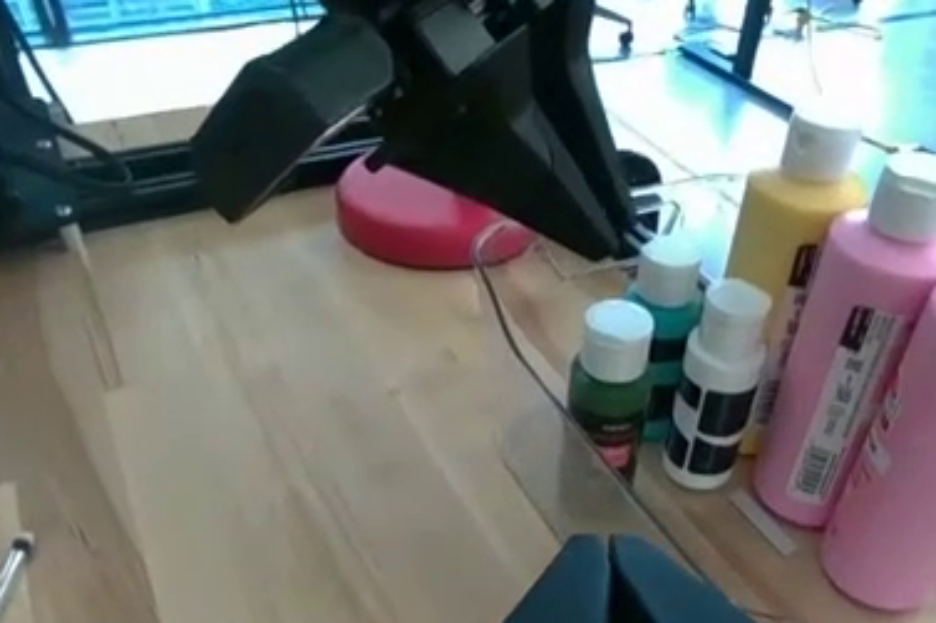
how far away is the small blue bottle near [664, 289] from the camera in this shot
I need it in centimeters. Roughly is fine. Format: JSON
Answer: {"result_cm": 35}
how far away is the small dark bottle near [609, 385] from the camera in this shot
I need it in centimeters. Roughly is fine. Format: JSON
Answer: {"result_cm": 32}
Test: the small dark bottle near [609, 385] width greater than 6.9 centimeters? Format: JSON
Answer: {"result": false}
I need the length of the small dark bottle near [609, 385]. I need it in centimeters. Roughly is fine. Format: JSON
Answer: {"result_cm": 6}
